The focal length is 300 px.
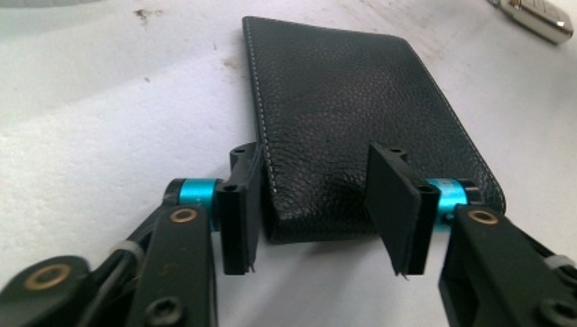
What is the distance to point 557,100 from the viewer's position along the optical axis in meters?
0.217

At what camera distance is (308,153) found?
10.3 centimetres

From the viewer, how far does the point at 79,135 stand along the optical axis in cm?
10.5

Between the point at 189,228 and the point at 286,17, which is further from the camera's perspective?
the point at 286,17

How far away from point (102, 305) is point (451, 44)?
25.0cm

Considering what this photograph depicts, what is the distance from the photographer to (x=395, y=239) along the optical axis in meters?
0.077

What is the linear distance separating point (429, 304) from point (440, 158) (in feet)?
0.182

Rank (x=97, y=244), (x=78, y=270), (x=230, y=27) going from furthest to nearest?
(x=230, y=27)
(x=97, y=244)
(x=78, y=270)

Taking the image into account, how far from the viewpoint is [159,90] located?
12.4cm

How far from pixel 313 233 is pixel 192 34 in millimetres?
113

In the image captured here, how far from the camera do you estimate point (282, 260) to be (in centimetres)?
10.3

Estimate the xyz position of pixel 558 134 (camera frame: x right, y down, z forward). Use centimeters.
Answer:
(17.8, -1.9, 19.4)

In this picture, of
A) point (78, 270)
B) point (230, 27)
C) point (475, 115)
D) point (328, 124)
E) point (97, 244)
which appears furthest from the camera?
point (475, 115)

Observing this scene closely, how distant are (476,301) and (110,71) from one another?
0.146 metres

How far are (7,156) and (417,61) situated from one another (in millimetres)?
186

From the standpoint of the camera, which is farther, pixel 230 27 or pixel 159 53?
pixel 230 27

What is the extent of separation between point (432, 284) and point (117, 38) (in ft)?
0.555

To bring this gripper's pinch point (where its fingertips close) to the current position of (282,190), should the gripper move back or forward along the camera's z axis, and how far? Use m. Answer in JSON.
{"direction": "back", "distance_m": 0.020}

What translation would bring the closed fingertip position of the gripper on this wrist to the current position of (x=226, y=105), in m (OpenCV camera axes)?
(-0.037, -0.033, 0.017)

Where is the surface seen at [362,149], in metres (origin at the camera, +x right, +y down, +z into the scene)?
(0.028, -0.005, 0.111)

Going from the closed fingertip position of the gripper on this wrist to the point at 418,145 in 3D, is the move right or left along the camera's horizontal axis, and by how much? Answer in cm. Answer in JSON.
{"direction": "right", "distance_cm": 4.3}

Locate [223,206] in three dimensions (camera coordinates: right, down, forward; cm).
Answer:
(-1.5, 1.0, 7.0)

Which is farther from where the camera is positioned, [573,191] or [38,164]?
[573,191]

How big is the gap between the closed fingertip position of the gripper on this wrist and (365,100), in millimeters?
47

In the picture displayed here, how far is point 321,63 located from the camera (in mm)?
140

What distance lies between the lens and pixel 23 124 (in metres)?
0.102

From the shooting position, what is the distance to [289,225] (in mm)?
97
